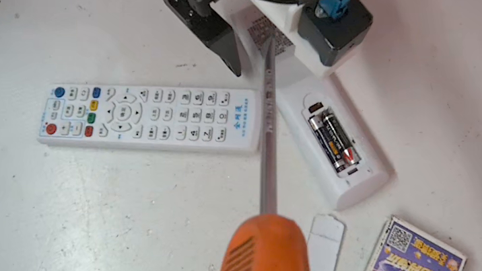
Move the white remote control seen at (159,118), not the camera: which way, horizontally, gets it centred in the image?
Right.
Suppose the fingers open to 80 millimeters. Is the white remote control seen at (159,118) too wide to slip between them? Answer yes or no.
No.
